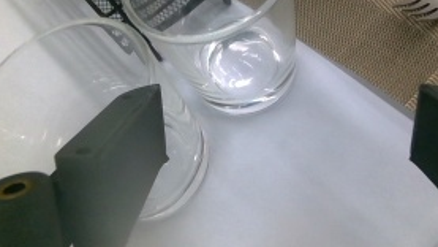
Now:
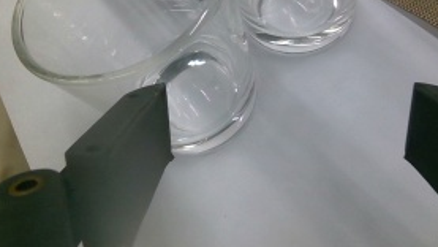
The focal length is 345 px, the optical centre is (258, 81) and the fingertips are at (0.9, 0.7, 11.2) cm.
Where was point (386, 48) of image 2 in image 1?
[326, 103]
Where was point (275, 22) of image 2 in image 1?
[224, 86]
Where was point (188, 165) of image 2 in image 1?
[151, 229]
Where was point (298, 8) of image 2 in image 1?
[244, 66]
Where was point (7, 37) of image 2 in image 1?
out of view
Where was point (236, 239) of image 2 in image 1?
out of view
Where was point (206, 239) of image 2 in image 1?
out of view
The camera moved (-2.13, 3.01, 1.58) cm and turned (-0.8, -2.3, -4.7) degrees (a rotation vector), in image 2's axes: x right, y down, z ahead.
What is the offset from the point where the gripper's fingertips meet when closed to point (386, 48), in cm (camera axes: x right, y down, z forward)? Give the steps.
In image 1: (326, 103)
Lens distortion: small
Without the rotation = (326, 103) rotated by (0.8, 2.3, 4.7) degrees = (339, 104)
Disparity in y = 104 - 48 = 56 px
Pixels from centre = 104 - 81 = 23 px
Depth = (focal length * move down - pixels from centre * move ahead) / disparity = (345 * 3.01 - 23 * 1.58) / 56 = (1038.45 - 36.34) / 56 = 1002.11 / 56 = 17.9 cm
Right of the camera = (x - centre x) * depth / focal length = (386 - 258) * 17.9 / 345 = 6.6 cm
Down from the camera = (y - centre y) * depth / focal length = (48 - 81) * 17.9 / 345 = -1.7 cm
From the fingertips = (right, down, depth) - fingertips = (6.6, -1.7, 17.9) - (0.9, 0.7, 11.2) = (5.7, -2.4, 6.7) cm
Between the fingers? no
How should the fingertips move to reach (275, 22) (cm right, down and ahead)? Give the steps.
In image 1: (224, 86)
Lens distortion: small
Without the rotation = (224, 86) rotated by (0.8, 2.3, 4.7) degrees = (238, 79)
Disparity in y = 79 - 22 = 57 px
Pixels from centre = 79 - 81 = -2 px
Depth = (focal length * move down - pixels from centre * move ahead) / disparity = (345 * 3.01 - (-2) * 1.58) / 57 = (1038.45 - (-3.16)) / 57 = 1041.61 / 57 = 18.3 cm
Right of the camera = (x - centre x) * depth / focal length = (275 - 258) * 18.3 / 345 = 0.9 cm
Down from the camera = (y - centre y) * depth / focal length = (22 - 81) * 18.3 / 345 = -3.1 cm
From the fingertips = (right, down, depth) - fingertips = (0.9, -3.1, 18.3) - (0.9, 0.7, 11.2) = (0.0, -3.8, 7.1) cm
Between the fingers? no
